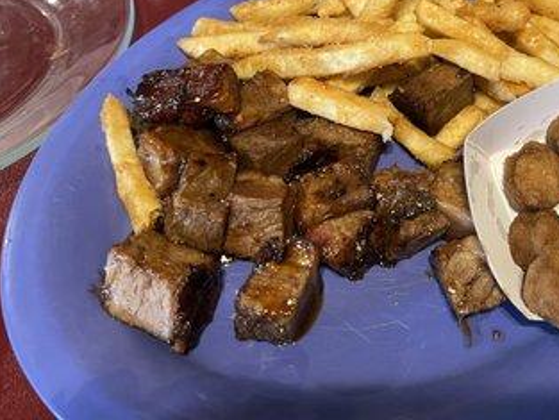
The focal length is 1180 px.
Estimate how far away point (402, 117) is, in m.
0.52
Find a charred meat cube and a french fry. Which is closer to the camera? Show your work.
Charred meat cube: pixel (161, 288), depth ≈ 43.8 cm
French fry: pixel (334, 58), depth ≈ 49.9 cm
Comparison: 43.8 < 49.9
Answer: charred meat cube
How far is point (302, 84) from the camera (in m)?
0.50
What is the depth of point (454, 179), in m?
0.49
